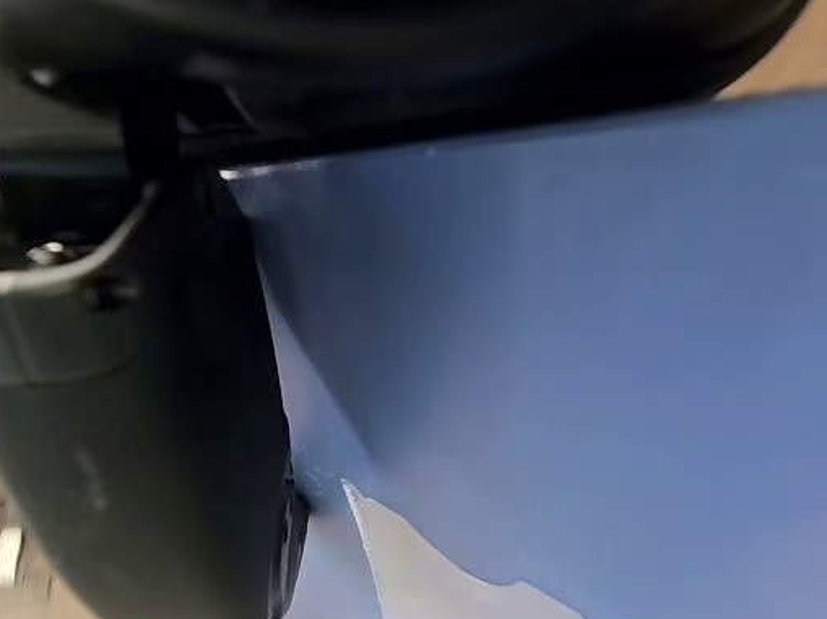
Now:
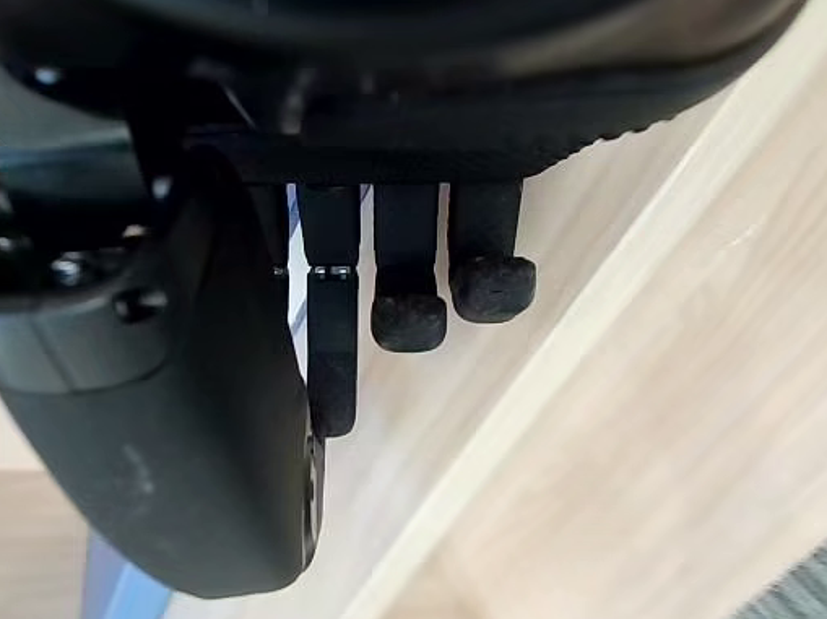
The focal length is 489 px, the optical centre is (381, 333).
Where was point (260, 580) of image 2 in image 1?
on the gripper
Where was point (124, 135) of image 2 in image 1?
on the gripper
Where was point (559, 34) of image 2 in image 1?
on the gripper
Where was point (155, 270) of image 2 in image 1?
on the gripper
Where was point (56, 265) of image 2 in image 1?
on the gripper
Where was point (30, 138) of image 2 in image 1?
on the gripper
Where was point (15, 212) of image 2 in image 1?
on the gripper
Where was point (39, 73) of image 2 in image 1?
on the gripper
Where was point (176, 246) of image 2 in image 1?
on the gripper
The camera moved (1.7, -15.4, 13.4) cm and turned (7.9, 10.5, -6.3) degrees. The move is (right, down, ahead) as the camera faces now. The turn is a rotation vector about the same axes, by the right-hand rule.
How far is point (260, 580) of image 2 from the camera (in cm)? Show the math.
Same point in image 1: it moves with the camera, so can't triangulate
Depth ~ 7.9 cm
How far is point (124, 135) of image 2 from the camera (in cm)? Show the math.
Same point in image 1: it moves with the camera, so can't triangulate
Depth ~ 4.5 cm
